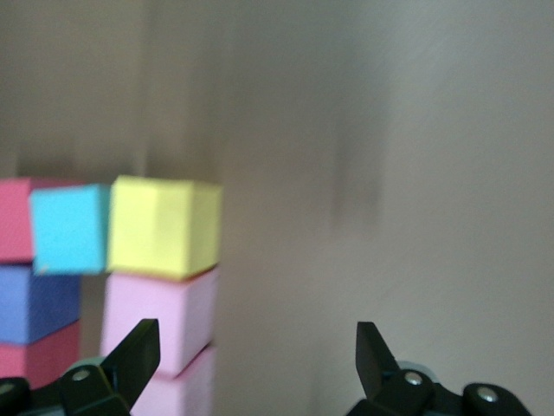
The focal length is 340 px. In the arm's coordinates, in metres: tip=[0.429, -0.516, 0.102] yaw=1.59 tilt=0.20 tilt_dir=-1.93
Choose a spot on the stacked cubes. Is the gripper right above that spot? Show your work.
Stacked cubes: at (160, 261)
Going straight down, the gripper lands at: (292, 286)
Offset right in the image: about -0.081 m
Offset up in the image: about 0.030 m
Image right, in the arm's axes = (cos(yaw), sin(yaw)) = (cos(1.59), sin(1.59)) = (-0.019, 1.000)
Image up, in the arm's axes = (-sin(yaw), cos(yaw)) = (-1.000, -0.019)
Move = offset right * image right + offset up * image up = -0.081 * (-0.019, 1.000) + 0.030 * (-1.000, -0.019) = (-0.028, -0.082) m
New position = tip + move = (0.429, -0.516) + (-0.028, -0.082) = (0.401, -0.598) m
Distance to move = sqrt((-0.028)^2 + (-0.082)^2) = 0.087 m
Lined up (within 0.02 m)? 0.087 >= 0.02, so no
